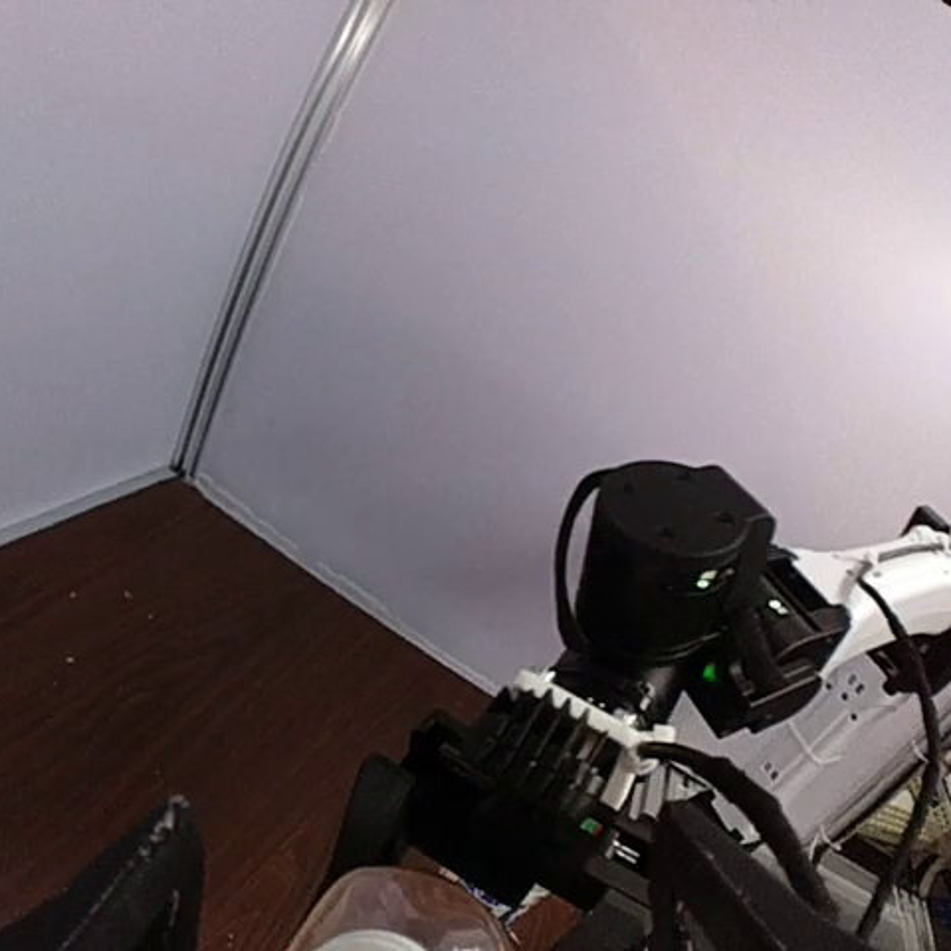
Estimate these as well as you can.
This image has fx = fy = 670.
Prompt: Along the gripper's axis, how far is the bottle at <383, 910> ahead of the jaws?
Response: That'd be 0.7 centimeters.

